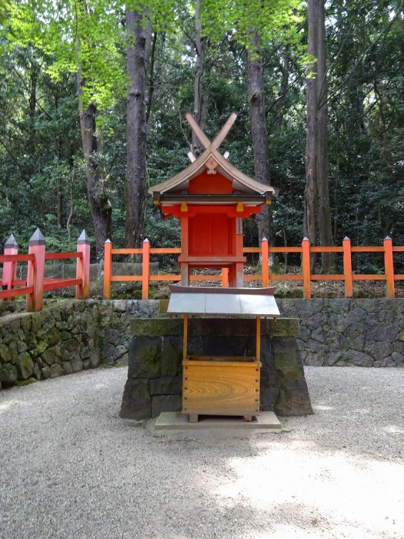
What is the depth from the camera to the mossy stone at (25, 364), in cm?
537.5
